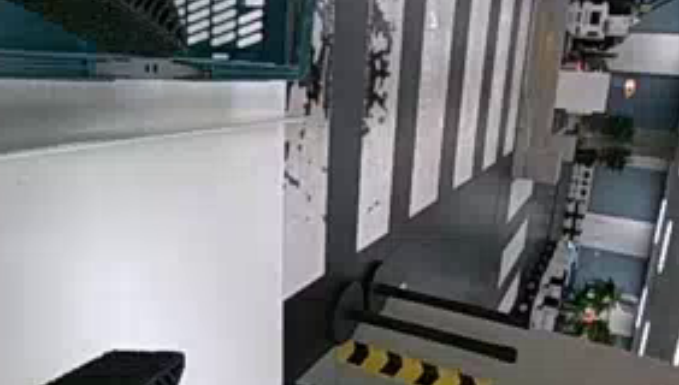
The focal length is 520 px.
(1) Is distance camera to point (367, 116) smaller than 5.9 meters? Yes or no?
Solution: Yes
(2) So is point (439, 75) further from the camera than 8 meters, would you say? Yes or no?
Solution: No
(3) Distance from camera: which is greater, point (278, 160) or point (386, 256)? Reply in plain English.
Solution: The farther one is point (386, 256).
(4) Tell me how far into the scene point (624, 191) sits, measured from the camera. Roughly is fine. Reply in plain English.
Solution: Around 14.4 meters.
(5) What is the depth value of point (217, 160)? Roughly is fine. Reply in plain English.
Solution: Around 0.6 meters.
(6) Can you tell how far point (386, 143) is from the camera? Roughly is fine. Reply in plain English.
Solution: Its depth is about 2.9 meters.
